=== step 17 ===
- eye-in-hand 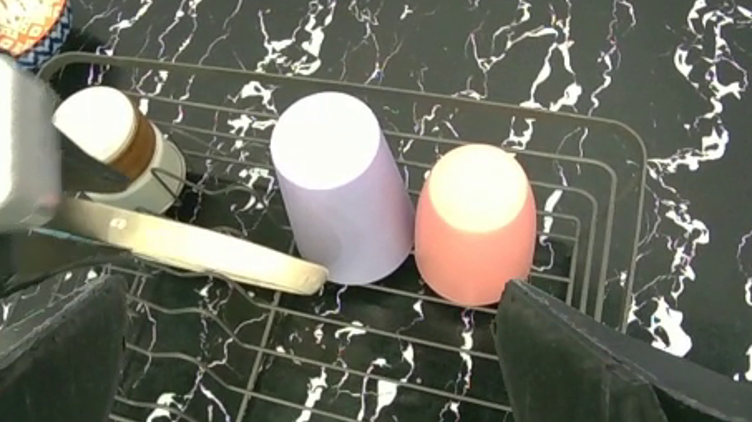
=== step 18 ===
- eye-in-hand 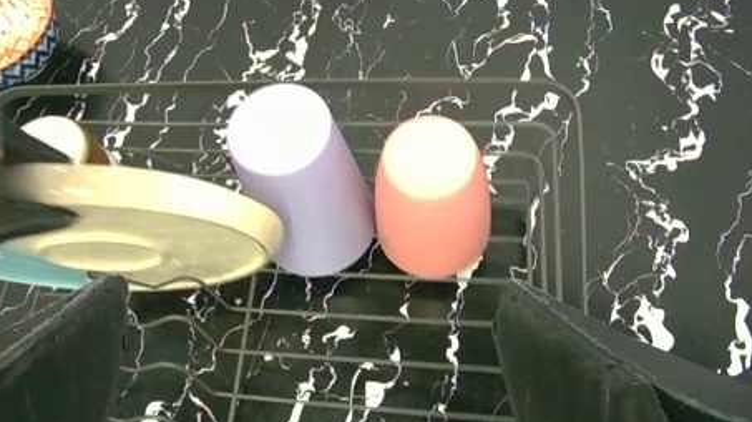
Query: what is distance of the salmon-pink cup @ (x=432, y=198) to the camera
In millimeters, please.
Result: Roughly 359 millimetres.
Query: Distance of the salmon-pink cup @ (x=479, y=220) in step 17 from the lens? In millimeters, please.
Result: I'd estimate 339 millimetres.
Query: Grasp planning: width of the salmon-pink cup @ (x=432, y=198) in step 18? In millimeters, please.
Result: It measures about 70 millimetres.
